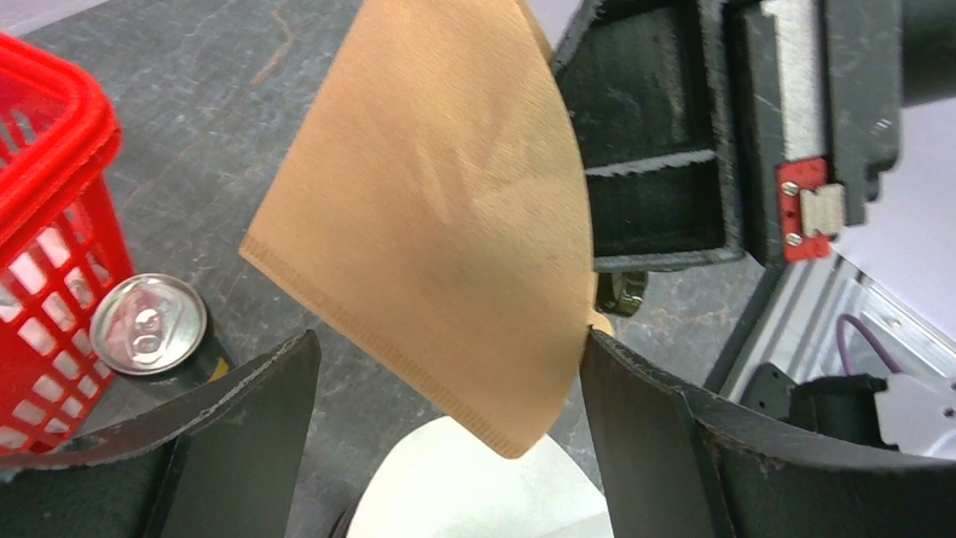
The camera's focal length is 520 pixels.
Lateral shift needed to align the end effector with the brown paper filter at (419,229)? Answer in cm. 0.8 centimeters to the left
how far left or right do the fingers have to go to be in line with the red basket at (18,255)
Answer in cm. 16.5 centimeters to the left
Along the approach direction, how far is the brown paper filter at (419,229) past the fingertips? Answer in cm. 1.9 centimeters
Give the depth of the red basket at (18,255) relative to the camera. Answer in cm. 19.7 centimeters
